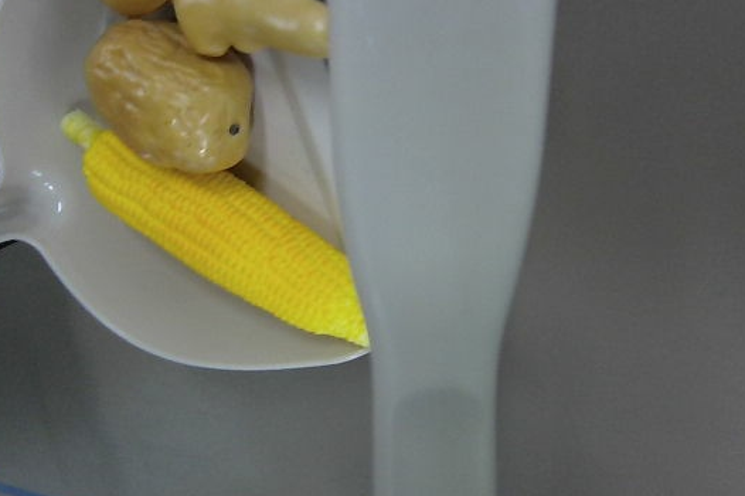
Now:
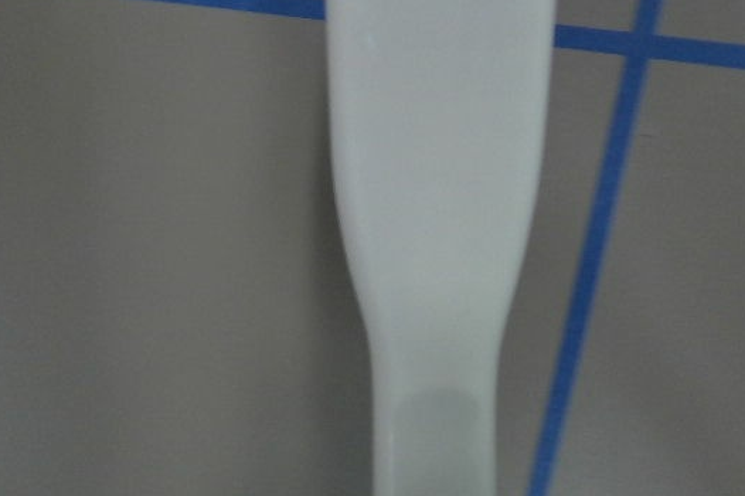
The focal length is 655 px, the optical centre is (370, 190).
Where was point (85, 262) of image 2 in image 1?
[640, 212]
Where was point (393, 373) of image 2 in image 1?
moved
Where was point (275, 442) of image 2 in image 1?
out of view
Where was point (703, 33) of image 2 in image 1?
out of view
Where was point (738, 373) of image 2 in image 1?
out of view
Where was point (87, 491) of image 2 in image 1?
[661, 490]
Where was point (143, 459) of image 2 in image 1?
out of view
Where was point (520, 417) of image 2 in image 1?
out of view
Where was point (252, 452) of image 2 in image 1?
out of view
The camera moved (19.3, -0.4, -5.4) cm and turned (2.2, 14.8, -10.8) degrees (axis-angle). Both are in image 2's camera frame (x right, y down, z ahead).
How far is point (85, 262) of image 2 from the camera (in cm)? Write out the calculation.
Same point in image 1: (640, 212)
Lens distortion: small
Without the rotation = (640, 212) rotated by (-2.2, -14.8, 10.8) degrees = (448, 267)
Disparity in x = 448 − 85 = 363 px
Pixels from centre = 448 − 370 = 78 px
Depth = (focal length × move right − pixels from centre × move ahead) ÷ disparity = (655 × 19.3 − 78 × (-5.4)) ÷ 363 = (12641.5 − (-421.2)) ÷ 363 = 13062.7 ÷ 363 = 36.0 cm
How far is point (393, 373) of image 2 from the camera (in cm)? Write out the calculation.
Same point in image 1: it moved, so can't triangulate
Estimated depth ≈ 16.8 cm
